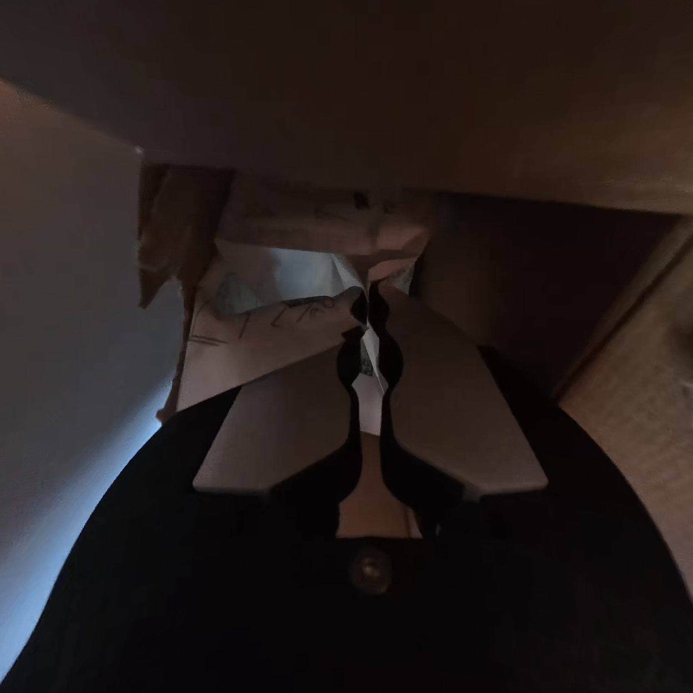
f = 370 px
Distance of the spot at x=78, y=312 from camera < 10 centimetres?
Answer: no
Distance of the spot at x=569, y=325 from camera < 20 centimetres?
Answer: yes
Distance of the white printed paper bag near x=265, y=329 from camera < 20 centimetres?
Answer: yes
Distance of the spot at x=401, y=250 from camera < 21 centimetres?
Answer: yes
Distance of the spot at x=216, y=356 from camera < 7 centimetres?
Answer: no
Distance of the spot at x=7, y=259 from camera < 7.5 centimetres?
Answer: no
